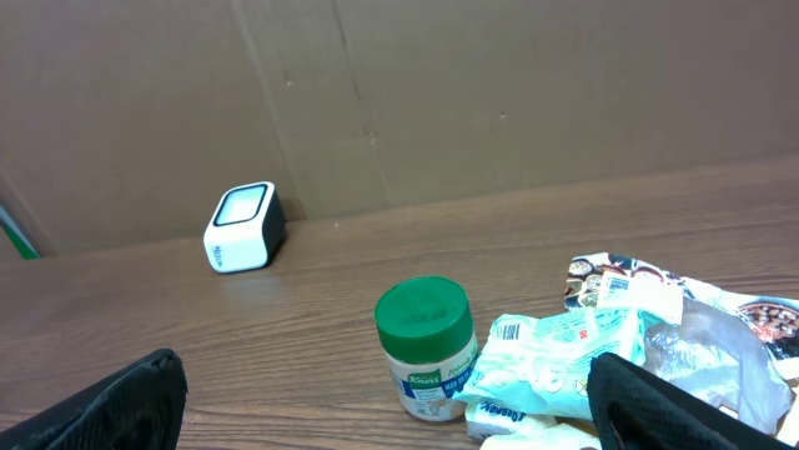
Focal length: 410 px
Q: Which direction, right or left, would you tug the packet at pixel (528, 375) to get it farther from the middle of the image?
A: Right.
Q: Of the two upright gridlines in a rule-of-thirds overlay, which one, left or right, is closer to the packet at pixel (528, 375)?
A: Right.
